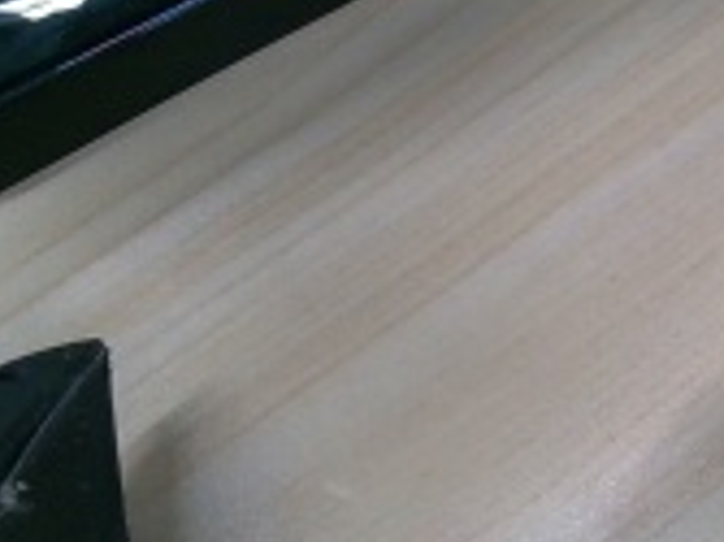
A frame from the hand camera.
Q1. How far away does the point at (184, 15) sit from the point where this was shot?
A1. 127 millimeters.

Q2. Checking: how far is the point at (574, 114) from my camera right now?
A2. 132 millimeters.

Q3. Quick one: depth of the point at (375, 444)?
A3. 107 millimeters.

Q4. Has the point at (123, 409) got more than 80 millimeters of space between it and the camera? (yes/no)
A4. Yes.

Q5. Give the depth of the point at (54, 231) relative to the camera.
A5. 123 millimeters.

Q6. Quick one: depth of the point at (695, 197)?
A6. 124 millimeters.

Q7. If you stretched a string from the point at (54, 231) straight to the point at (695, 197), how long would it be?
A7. 84 millimeters.

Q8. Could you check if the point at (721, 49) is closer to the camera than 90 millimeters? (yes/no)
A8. No.

